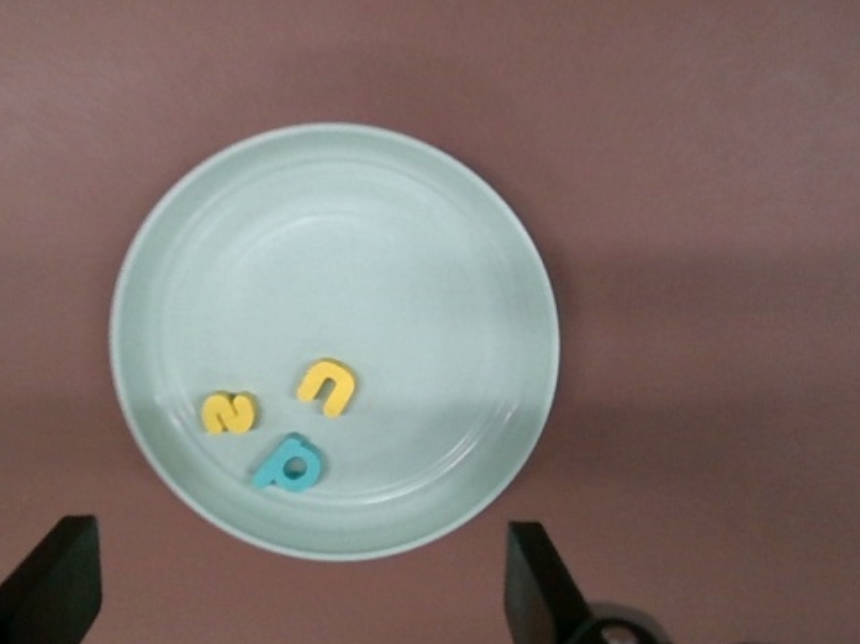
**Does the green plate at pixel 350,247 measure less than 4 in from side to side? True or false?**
false

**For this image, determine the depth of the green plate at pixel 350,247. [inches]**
approximately 12.6 in

